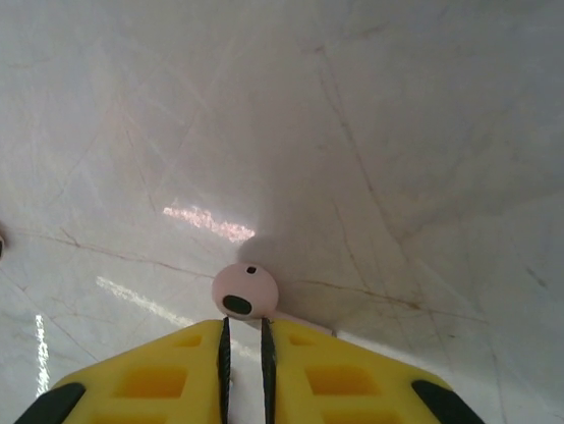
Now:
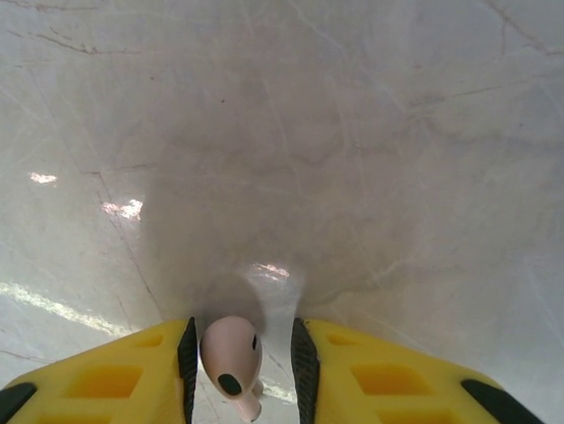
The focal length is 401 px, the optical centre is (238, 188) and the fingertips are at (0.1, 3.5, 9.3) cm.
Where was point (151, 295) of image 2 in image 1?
[373, 194]
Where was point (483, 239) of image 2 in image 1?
out of view
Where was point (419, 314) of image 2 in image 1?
out of view
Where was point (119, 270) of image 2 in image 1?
[337, 166]
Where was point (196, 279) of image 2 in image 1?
[432, 169]
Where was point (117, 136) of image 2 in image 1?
out of view
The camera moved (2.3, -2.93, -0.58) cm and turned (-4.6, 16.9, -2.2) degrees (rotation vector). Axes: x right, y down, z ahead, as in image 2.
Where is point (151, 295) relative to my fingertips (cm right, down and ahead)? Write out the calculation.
Match in image 1: (373, 194)
Lens distortion: small
With the camera's turn undone = (373, 194) rotated by (4.6, -16.9, 2.2) degrees = (250, 165)
Parallax in y = 165 - 295 = -130 px
Pixels from centre = 165 - 188 = -23 px
Depth = (focal length × move down - pixels from centre × move ahead) / parallax = (401 × (-2.93) - (-23) × (-0.58)) / (-130) = (-1174.93 - 13.34) / (-130) = -1188.27 / (-130) = 9.1 cm
Right of the camera = (x - centre x) × depth / focal length = (151 - 238) × 9.1 / 401 = -2.0 cm
Down from the camera = (y - centre y) × depth / focal length = (295 - 188) × 9.1 / 401 = 2.4 cm
From the fingertips = (right, down, depth) - fingertips = (-2.0, 2.4, 9.1) - (0.1, 3.5, 9.3) = (-2.1, -1.1, -0.2) cm
Would closing now pinch that exact spot? maybe
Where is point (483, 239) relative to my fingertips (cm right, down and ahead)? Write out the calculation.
Match in image 1: out of view, so can't triangulate
Estimated depth ≈ 7.6 cm
Right of the camera = (x - centre x) × depth / focal length = (483 - 238) × 7.6 / 401 = 4.6 cm
Down from the camera = (y - centre y) × depth / focal length = (239 - 188) × 7.6 / 401 = 1.0 cm
From the fingertips = (right, down, depth) - fingertips = (4.6, 1.0, 7.6) - (0.1, 3.5, 9.3) = (4.5, -2.5, -1.7) cm
Would closing now pinch that exact spot? no
